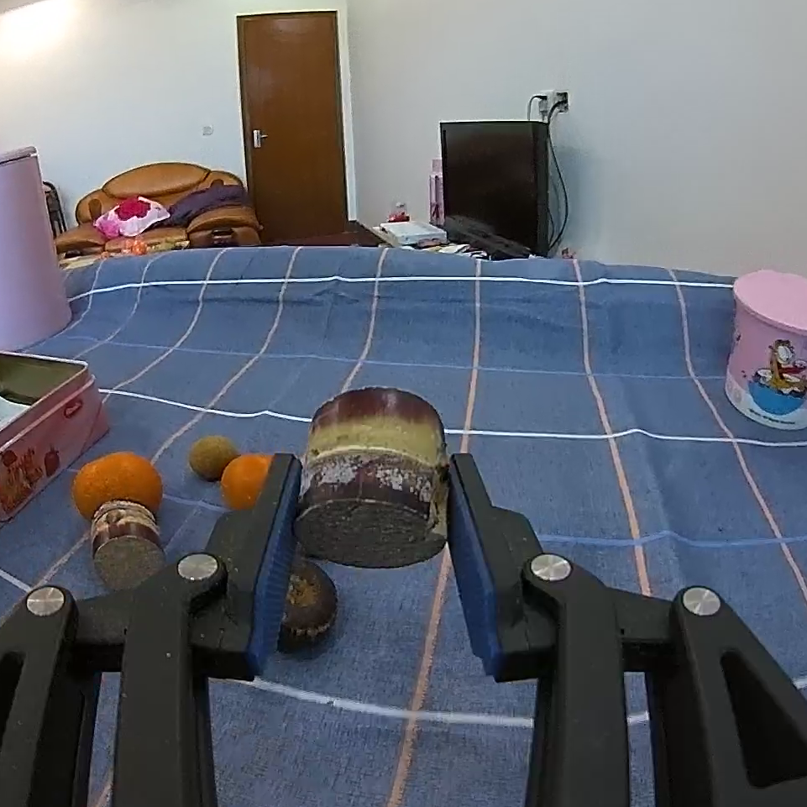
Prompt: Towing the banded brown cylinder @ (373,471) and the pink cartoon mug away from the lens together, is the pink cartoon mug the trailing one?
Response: no

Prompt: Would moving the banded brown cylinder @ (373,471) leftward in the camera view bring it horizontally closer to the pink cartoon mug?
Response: no

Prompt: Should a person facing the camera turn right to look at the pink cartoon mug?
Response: no

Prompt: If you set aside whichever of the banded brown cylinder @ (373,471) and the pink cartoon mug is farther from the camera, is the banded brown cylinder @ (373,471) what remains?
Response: yes

